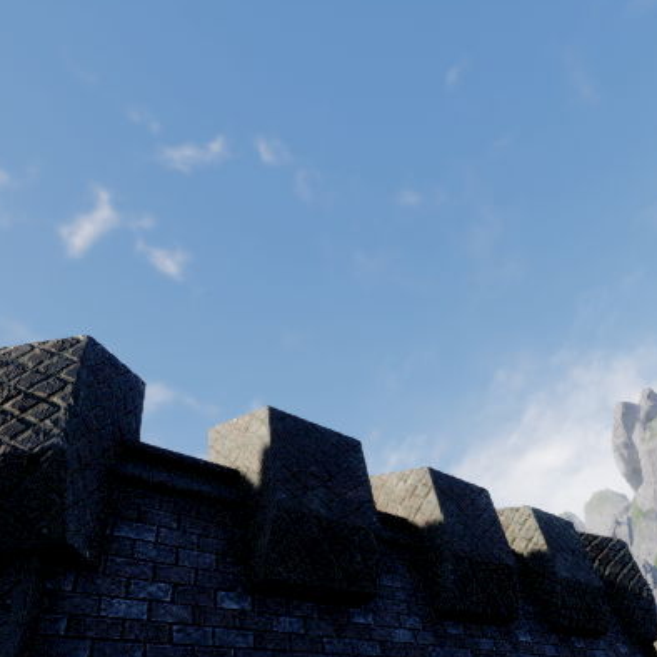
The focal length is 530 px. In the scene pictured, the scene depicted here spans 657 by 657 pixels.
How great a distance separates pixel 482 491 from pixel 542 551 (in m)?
1.48

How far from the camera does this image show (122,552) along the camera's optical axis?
4.11m

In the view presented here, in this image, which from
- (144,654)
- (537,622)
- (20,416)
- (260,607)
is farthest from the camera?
(537,622)

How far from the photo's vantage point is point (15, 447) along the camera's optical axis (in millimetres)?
3841

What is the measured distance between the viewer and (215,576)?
14.7ft

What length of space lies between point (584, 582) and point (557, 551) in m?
0.63

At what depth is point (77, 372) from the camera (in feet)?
14.3

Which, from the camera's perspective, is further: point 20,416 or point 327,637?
point 327,637

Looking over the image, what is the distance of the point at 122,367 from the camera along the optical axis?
17.2 feet

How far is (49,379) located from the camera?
4.31m

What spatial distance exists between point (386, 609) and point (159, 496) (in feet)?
8.90

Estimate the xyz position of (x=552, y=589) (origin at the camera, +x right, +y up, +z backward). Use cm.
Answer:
(329, -385, -729)

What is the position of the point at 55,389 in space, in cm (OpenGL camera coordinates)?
(-209, -50, -423)

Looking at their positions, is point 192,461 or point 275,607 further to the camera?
point 192,461

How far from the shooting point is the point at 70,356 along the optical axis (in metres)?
4.49

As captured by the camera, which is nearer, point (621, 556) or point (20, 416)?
point (20, 416)

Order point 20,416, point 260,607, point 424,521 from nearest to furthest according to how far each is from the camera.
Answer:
point 20,416 → point 260,607 → point 424,521

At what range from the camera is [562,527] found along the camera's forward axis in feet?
27.5

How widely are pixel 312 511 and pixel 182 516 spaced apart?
1184mm

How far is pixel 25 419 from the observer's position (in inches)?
159

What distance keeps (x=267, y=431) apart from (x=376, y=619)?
7.42 ft

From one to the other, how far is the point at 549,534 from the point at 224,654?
5.82 m

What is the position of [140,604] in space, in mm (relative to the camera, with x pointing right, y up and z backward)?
(-1406, -2097, -3925)
